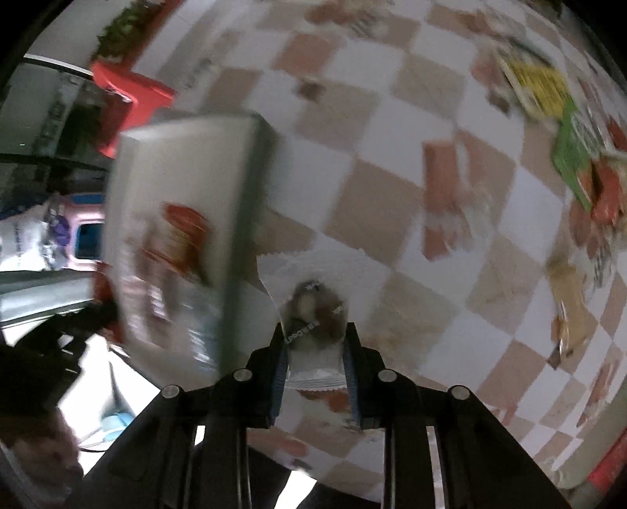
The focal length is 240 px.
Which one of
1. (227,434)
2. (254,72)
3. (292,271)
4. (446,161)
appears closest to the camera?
(227,434)

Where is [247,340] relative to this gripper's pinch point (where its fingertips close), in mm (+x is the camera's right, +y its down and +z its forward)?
(-65, 32, 83)

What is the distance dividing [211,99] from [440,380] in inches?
14.12

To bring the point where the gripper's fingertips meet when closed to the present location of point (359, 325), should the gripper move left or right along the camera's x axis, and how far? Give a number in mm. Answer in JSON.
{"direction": "right", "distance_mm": 33}

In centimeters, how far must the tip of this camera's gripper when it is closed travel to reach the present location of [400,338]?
8.4

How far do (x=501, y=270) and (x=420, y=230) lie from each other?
0.08 metres

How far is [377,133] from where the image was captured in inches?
6.58

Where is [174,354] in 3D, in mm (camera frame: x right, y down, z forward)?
(-163, 100, 231)

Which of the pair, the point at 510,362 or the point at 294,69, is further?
the point at 294,69

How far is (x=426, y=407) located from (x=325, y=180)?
0.17m

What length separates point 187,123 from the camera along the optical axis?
0.18m

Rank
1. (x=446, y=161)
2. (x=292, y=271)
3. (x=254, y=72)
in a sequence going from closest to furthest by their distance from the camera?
(x=292, y=271)
(x=446, y=161)
(x=254, y=72)

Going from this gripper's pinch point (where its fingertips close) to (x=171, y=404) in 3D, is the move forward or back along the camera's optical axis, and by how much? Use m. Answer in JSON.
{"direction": "back", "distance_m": 0.069}

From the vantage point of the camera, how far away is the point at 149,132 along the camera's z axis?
200 millimetres

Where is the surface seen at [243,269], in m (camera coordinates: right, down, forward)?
(-0.063, 0.001, 0.205)

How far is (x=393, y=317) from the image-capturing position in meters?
0.18

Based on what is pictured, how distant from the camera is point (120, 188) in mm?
218

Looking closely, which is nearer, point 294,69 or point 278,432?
point 294,69

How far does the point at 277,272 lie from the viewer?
13.3 centimetres

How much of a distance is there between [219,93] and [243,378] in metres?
0.27

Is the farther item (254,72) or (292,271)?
(254,72)

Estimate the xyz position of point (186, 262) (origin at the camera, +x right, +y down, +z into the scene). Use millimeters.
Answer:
(-106, -4, 179)

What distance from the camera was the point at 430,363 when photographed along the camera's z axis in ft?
0.56

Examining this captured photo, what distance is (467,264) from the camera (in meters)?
0.16

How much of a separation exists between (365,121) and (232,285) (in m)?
0.17

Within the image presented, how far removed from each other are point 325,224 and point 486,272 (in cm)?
13.4

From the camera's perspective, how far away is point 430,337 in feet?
0.56
